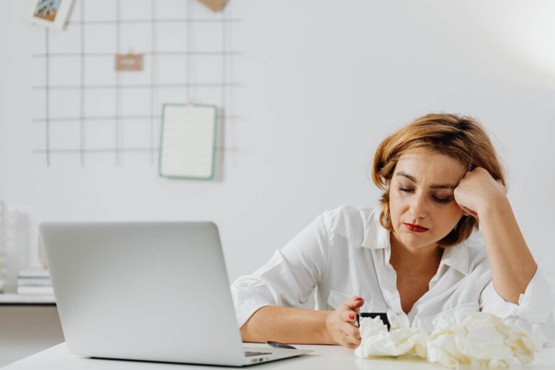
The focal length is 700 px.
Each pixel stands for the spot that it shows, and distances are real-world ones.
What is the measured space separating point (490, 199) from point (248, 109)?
4.63ft

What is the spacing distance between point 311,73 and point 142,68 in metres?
0.65

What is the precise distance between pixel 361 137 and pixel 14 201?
1368mm

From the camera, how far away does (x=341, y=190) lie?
8.55 ft

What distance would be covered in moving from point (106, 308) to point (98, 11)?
2.03 metres

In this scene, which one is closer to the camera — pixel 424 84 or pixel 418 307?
pixel 418 307

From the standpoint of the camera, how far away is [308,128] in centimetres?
263

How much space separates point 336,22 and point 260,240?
0.87 meters

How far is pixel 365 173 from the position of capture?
2594mm

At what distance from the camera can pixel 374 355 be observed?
0.98m

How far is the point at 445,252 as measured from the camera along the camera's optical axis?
1.59 meters

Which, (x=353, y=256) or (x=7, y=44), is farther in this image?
(x=7, y=44)

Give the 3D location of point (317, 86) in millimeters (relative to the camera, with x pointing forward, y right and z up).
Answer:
(2632, 150, 374)

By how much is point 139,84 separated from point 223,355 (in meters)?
1.97

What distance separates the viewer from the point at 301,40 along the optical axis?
2.64 metres

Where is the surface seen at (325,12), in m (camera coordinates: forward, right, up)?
(2.63, 0.18, 0.65)

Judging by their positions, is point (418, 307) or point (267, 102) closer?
point (418, 307)

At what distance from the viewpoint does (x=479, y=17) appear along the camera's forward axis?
2587 millimetres

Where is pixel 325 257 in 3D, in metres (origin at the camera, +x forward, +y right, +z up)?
(1.63, 0.11, -0.17)

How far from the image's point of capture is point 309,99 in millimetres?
2634

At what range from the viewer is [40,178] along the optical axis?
273cm
